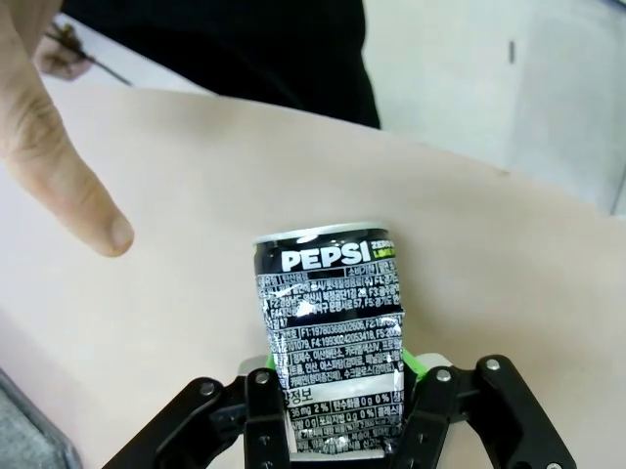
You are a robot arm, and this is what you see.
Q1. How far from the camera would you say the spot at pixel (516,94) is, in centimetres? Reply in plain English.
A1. Seen from the camera, the spot at pixel (516,94) lies at a depth of 92.3 centimetres.

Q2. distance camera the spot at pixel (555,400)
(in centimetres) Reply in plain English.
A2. The spot at pixel (555,400) lies at roughly 12.7 centimetres from the camera.

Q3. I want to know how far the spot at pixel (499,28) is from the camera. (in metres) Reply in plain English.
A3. The depth of the spot at pixel (499,28) is 0.932 metres.

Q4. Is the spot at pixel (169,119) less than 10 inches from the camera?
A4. Yes

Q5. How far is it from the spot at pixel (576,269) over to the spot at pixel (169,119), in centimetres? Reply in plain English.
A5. The distance from the spot at pixel (576,269) to the spot at pixel (169,119) is 21.8 centimetres.

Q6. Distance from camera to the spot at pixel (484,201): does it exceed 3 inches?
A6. Yes

